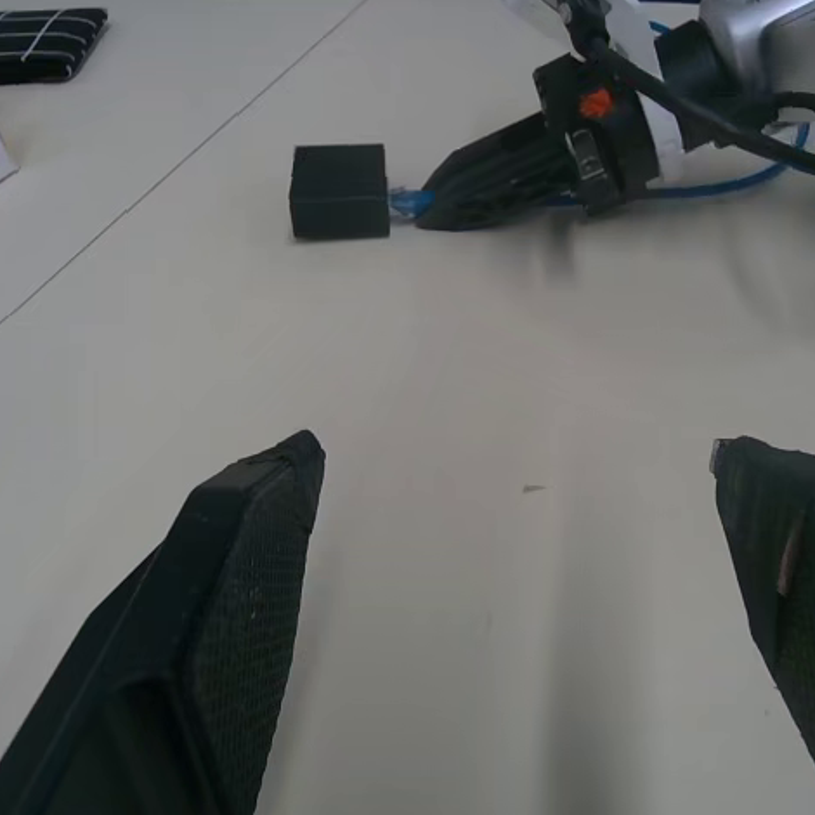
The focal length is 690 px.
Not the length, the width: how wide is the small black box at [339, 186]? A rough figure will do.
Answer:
4 centimetres
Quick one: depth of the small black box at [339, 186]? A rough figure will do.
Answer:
31 centimetres
